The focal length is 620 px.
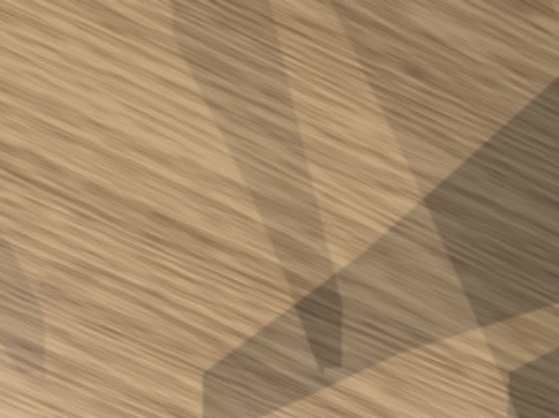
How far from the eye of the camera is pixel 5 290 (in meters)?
0.16

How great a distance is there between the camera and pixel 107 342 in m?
0.17

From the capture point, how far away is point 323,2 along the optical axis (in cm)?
16.7

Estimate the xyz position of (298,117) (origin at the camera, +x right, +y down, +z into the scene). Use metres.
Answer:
(0.005, -0.025, 0.168)

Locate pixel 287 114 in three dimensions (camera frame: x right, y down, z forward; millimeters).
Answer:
(2, -26, 168)

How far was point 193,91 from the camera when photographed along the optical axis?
0.17 metres

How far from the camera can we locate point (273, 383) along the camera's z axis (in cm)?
17.2

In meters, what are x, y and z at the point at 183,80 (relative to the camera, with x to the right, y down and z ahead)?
(-0.026, -0.035, 0.165)

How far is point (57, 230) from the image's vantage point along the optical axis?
0.17 meters

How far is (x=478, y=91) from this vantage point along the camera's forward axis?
0.564 ft

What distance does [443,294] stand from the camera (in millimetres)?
174

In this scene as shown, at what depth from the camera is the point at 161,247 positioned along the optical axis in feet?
0.55
